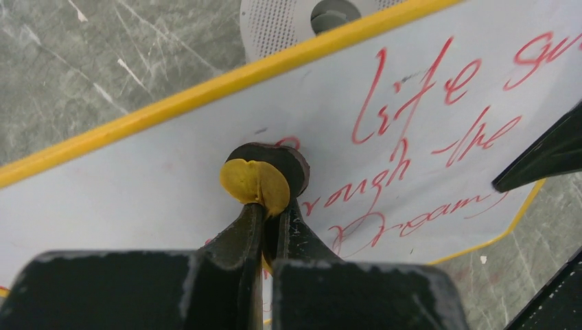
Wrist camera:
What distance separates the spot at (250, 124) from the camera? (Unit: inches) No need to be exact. Depth: 5in.
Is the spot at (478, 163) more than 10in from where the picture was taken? No
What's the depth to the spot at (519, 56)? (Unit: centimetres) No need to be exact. I'd say 12cm.
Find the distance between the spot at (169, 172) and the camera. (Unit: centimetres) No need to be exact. I'd say 14cm.
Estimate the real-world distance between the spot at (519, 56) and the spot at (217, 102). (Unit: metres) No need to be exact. That's roughly 0.12m.
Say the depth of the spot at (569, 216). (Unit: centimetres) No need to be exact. I'd estimate 37cm.
